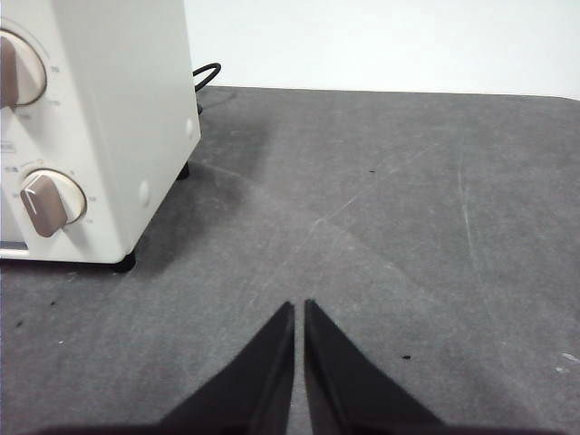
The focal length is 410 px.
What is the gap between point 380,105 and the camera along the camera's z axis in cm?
61.4

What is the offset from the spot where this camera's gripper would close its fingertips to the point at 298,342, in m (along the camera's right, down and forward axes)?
(0.000, 0.047, 0.124)

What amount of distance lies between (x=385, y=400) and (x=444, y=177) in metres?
0.392

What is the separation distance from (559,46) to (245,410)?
2.369 ft

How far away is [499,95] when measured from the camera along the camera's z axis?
0.664 m

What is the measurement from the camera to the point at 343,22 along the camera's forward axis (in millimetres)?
605

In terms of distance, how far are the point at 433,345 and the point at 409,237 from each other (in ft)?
0.361

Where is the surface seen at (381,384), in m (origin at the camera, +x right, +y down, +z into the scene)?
(0.016, 0.031, 0.077)

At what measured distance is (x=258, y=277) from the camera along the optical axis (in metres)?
0.299

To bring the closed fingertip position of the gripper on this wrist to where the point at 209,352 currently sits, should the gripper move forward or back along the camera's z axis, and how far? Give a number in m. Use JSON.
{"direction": "forward", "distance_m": 0.121}

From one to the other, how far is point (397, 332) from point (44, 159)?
231 millimetres

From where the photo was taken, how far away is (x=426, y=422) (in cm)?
6.6

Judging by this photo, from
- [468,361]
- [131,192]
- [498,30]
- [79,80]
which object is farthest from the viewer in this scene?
[498,30]

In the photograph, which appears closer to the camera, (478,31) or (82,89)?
(82,89)

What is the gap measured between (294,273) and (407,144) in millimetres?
271

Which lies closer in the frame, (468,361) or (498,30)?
(468,361)

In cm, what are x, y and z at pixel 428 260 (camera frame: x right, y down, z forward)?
(10.2, 3.5, 31.9)

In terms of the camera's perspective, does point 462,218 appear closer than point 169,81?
No

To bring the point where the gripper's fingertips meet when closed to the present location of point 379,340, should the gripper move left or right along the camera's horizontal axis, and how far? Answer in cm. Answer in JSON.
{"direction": "right", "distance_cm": 5.0}

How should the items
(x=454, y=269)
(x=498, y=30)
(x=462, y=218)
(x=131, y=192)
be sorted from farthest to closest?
(x=498, y=30) → (x=462, y=218) → (x=454, y=269) → (x=131, y=192)

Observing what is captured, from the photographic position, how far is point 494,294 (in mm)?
289

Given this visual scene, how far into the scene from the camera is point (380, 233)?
1.137ft

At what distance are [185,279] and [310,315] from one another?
0.206m

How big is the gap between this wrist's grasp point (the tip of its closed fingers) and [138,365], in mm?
157

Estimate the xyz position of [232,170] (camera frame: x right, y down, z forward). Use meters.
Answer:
(-0.069, -0.048, 0.435)

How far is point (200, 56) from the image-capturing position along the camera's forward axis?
647 mm

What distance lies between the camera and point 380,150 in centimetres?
48.2
